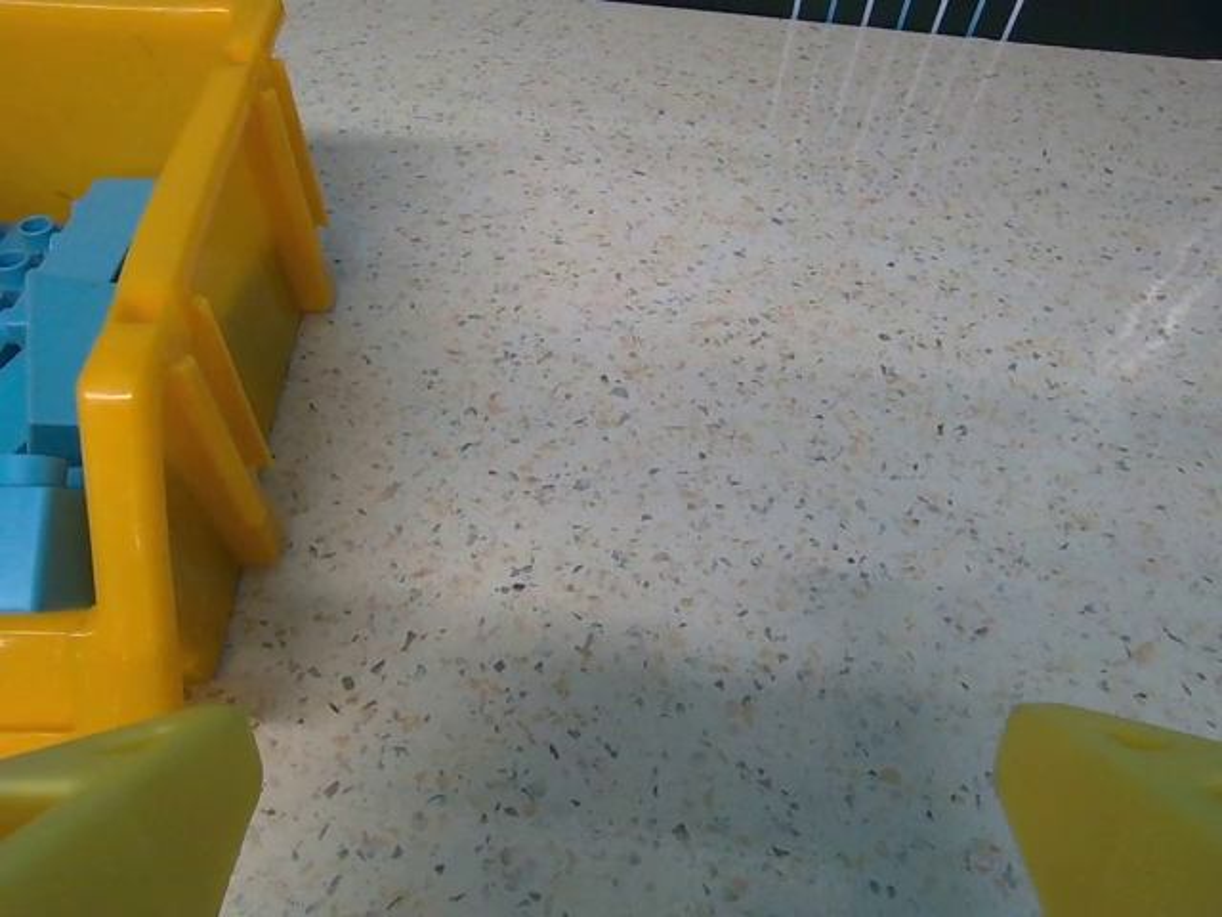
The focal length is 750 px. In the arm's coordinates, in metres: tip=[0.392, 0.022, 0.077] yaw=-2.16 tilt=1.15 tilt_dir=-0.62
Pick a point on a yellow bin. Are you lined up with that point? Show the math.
Yellow bin: pixel (167, 90)
Where the gripper would land, going straight down: (600, 862)
Offset right in the picture ≈ -0.119 m
Offset up in the picture ≈ 0.168 m
Picture right, in the arm's axes = (cos(yaw), sin(yaw)) = (cos(-2.16), sin(-2.16)) = (-0.556, -0.831)
Picture up, in the arm's axes = (-sin(yaw), cos(yaw)) = (0.831, -0.556)
Move = offset right × picture right + offset up × picture up = -0.119 × (-0.556, -0.831) + 0.168 × (0.831, -0.556) = (0.206, 0.005) m
Target = tip + move = (0.392, 0.022) + (0.206, 0.005) = (0.598, 0.027) m
Length of the move = √(0.206² + 0.005²) = 0.206 m
Lined up (within 0.02 m)? 0.206 ≥ 0.02, so no
